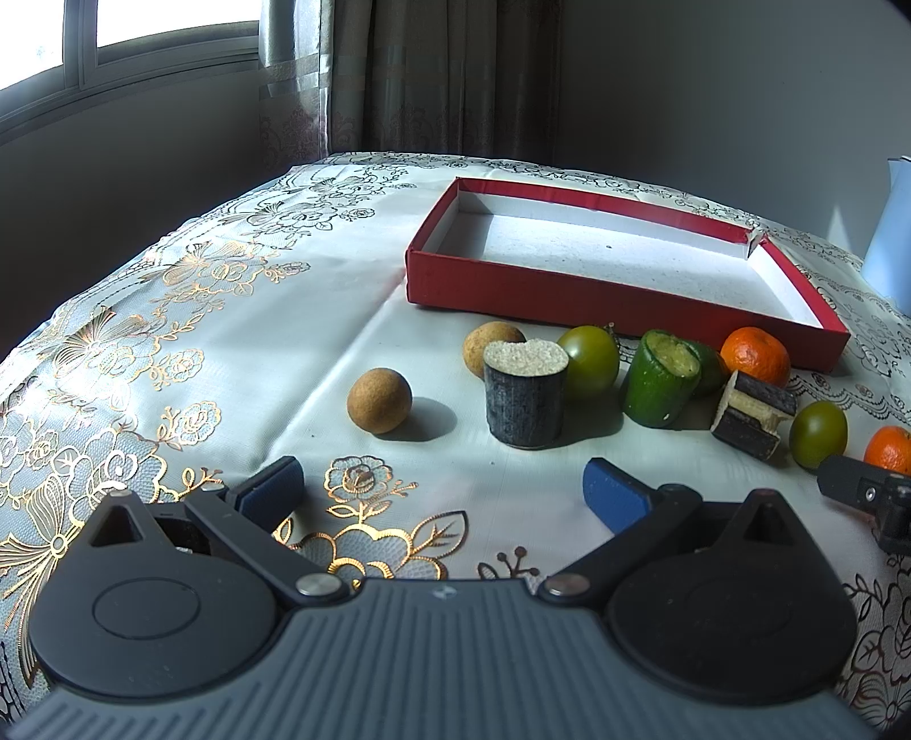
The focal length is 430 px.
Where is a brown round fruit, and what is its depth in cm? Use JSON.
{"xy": [381, 394], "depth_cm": 16.3}
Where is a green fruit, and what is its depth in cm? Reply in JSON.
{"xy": [593, 350], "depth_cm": 17.6}
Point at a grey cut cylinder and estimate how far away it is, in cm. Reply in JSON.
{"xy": [523, 373], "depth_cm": 15.8}
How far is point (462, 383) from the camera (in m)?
0.20
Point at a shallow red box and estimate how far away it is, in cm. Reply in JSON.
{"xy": [498, 247], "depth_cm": 31.8}
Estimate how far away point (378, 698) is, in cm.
3.8
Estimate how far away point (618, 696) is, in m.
0.04
